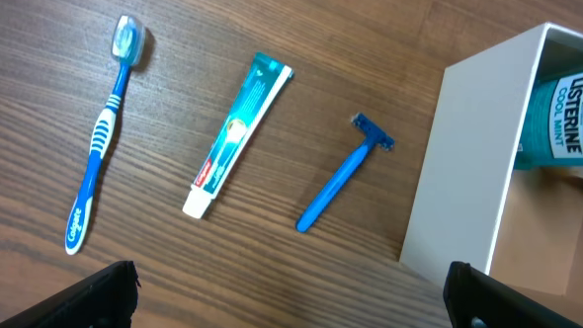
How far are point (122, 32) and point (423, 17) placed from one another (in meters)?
0.254

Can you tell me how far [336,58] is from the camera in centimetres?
27.9

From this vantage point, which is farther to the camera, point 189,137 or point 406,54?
point 406,54

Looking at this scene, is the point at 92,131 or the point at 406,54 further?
the point at 406,54

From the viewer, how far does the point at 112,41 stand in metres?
0.253

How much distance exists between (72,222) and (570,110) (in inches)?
14.23

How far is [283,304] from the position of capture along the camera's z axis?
274mm

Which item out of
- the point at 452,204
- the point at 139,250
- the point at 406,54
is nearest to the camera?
the point at 452,204

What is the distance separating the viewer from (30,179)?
0.246 m

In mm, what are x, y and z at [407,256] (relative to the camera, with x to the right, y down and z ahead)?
(100, 80, 276)

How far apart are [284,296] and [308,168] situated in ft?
0.368

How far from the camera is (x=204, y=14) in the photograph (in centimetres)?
26.3

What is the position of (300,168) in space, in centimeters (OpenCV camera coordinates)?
(0.8, 0.4, 27.5)

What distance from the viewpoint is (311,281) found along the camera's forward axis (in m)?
0.277

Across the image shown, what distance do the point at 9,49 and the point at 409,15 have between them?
1.078ft

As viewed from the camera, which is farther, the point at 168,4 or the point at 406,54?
the point at 406,54

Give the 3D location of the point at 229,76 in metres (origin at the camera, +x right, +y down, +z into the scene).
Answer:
(-0.051, -0.073, 0.266)

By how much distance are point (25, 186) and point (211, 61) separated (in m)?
0.173

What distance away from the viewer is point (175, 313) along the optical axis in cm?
26.2

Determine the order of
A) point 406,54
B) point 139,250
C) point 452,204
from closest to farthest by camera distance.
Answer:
point 452,204 < point 139,250 < point 406,54

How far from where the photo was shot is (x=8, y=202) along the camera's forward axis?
0.800 feet

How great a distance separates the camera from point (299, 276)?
10.86 inches

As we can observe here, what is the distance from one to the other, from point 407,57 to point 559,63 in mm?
110
